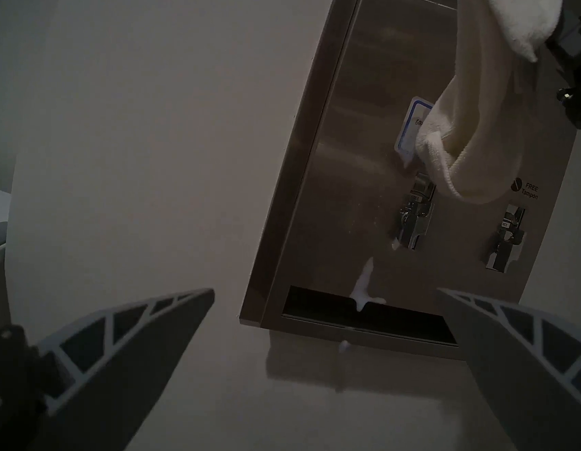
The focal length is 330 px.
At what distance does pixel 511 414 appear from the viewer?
7.0cm

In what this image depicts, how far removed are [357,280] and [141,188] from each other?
271 millimetres

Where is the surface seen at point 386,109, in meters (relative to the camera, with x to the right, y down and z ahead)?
(0.092, -0.112, 0.306)

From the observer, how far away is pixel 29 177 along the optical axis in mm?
377

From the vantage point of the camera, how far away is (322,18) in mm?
357

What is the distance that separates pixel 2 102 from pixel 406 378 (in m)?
0.836

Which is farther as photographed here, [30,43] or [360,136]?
[30,43]

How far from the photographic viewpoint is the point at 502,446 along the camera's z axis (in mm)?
502

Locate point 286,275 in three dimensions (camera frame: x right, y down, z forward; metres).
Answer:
(-0.004, 0.051, 0.337)

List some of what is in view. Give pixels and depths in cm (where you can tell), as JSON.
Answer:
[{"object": "blue-bordered label", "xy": [410, 124], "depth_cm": 31.1}, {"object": "white foam drip", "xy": [365, 285], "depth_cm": 34.7}, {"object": "cloth", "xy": [484, 62]}]

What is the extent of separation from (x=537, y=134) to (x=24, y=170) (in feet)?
1.985

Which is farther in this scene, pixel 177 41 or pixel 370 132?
pixel 177 41

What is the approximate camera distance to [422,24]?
29.1cm

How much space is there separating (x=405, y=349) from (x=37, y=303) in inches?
18.33

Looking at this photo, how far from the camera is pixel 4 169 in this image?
58.1 centimetres

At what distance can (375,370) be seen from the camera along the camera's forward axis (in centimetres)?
45.1

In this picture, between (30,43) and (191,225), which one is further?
(30,43)

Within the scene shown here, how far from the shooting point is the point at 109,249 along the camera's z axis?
1.336ft
